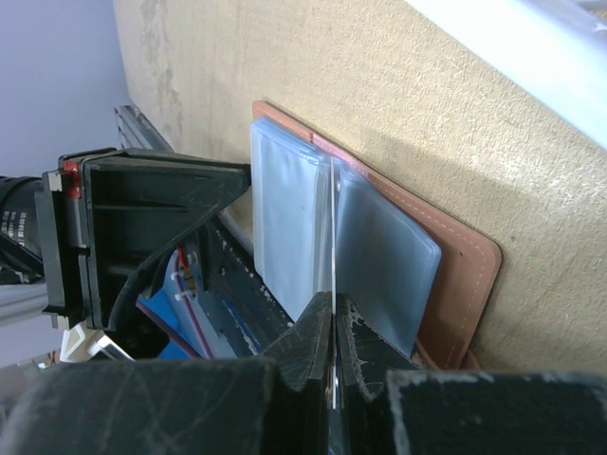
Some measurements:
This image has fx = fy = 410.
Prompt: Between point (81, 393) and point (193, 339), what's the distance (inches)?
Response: Around 22.0 inches.

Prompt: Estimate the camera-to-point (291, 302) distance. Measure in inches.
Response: Depth: 8.8 inches.

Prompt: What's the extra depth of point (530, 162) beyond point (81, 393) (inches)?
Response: Roughly 2.6 inches.

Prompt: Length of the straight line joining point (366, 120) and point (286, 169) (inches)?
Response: The distance is about 2.0 inches.

